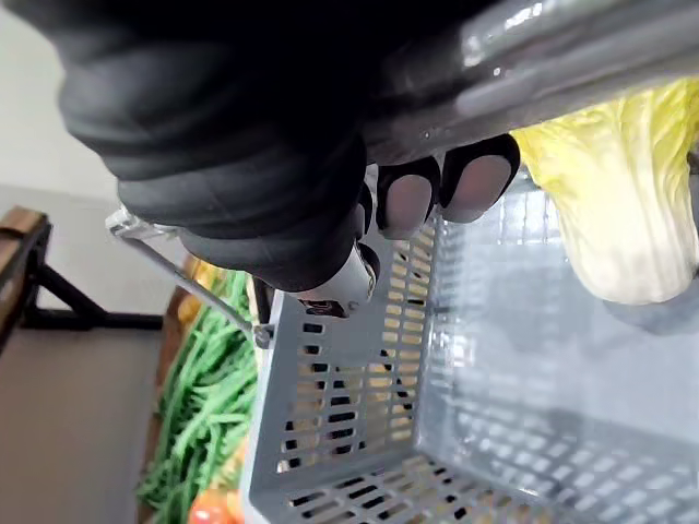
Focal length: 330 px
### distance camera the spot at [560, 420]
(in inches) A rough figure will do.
10 inches

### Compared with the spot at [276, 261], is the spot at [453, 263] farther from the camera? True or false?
True

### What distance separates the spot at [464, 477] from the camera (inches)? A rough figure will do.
11 inches

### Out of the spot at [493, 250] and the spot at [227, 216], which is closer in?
The spot at [227, 216]

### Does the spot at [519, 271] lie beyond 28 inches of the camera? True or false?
False

